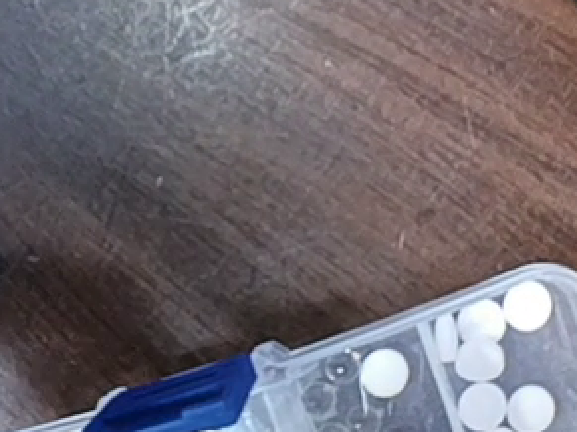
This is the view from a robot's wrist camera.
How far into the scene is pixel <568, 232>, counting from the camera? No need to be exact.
around 11 cm

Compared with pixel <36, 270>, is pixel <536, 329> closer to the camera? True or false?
true

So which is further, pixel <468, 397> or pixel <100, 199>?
pixel <100, 199>

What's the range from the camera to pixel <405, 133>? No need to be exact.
around 12 cm

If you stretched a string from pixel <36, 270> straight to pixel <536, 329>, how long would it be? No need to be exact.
around 10 cm

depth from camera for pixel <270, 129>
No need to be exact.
around 12 cm

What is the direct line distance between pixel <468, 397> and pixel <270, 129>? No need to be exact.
around 6 cm

